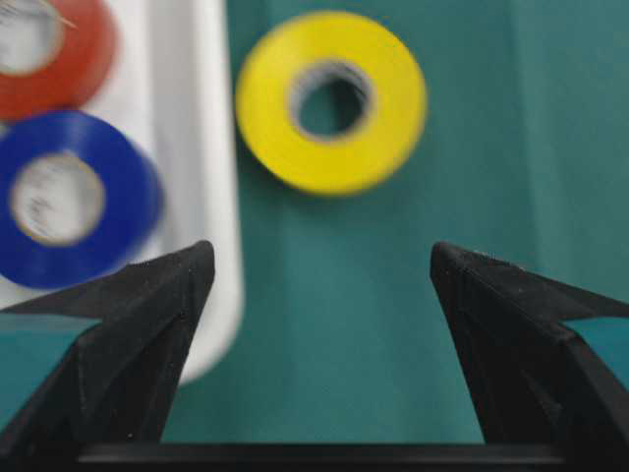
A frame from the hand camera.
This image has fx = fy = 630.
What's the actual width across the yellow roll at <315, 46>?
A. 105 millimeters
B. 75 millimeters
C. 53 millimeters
B

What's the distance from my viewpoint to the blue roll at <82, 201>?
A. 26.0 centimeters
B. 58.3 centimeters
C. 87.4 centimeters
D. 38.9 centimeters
A

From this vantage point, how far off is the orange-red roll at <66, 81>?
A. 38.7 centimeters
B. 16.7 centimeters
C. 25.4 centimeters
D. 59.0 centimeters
C

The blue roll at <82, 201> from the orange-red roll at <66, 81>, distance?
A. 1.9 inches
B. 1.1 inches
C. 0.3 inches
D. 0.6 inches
A

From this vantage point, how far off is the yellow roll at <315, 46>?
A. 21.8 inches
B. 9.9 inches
B

